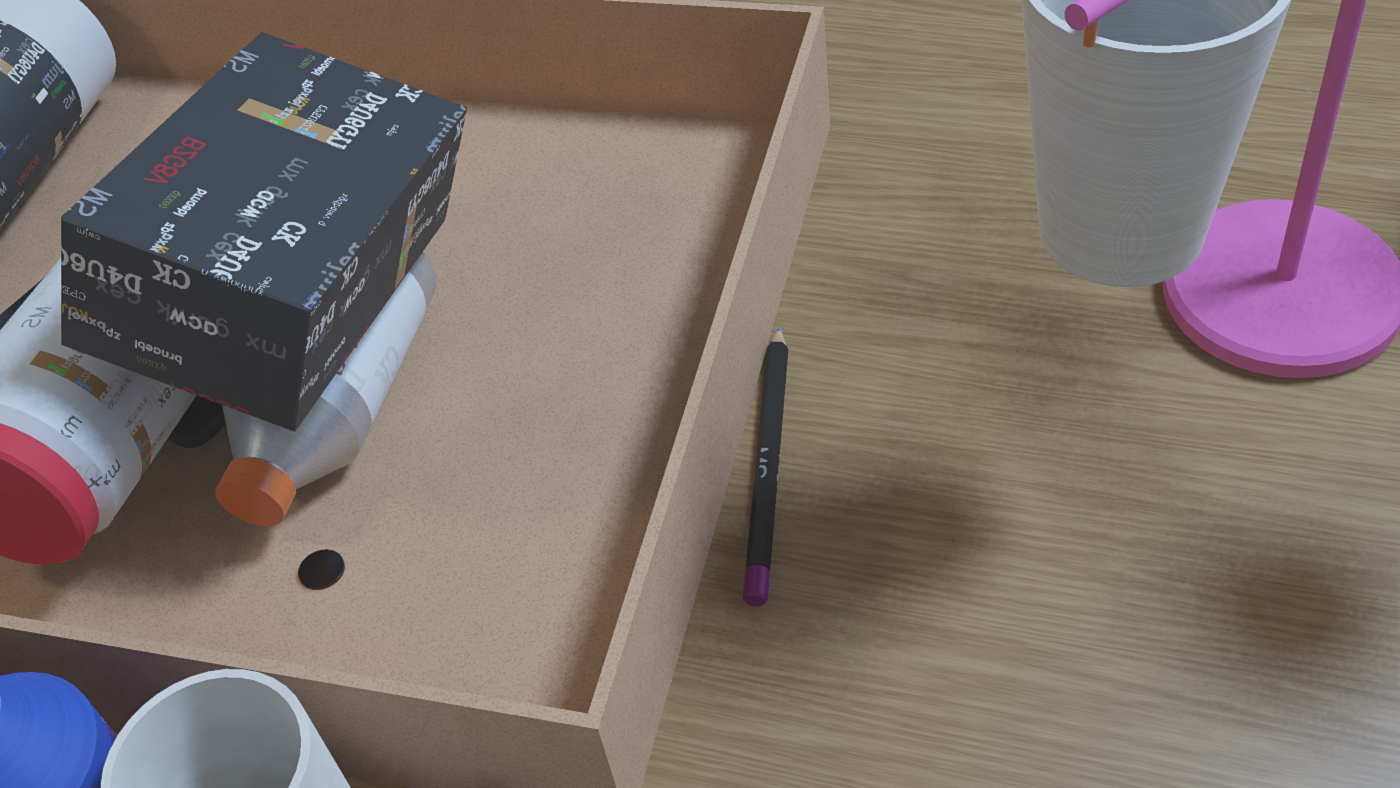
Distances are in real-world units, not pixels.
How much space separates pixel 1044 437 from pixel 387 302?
0.29 metres

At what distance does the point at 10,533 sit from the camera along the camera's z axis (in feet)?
2.12

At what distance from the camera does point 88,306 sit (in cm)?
59.4

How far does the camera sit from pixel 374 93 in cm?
68.4

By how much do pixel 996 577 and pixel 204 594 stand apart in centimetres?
33.1

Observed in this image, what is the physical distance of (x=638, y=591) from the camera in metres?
0.56

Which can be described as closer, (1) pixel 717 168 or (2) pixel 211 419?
(2) pixel 211 419

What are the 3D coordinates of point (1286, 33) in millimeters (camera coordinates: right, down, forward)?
(311, -191, 838)

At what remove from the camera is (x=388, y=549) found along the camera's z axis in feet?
2.21

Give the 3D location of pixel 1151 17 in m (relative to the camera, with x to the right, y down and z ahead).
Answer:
(0.151, -0.126, 0.529)

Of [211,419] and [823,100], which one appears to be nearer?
[211,419]

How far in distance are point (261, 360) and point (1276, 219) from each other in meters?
0.46

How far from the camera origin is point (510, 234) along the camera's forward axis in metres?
0.80

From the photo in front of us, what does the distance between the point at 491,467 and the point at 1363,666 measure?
0.36m

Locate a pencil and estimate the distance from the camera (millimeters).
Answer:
[766, 474], 670 millimeters

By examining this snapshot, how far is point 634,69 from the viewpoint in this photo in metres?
0.82

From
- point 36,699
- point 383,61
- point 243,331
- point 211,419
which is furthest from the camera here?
point 383,61

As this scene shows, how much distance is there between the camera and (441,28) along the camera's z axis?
0.83 metres
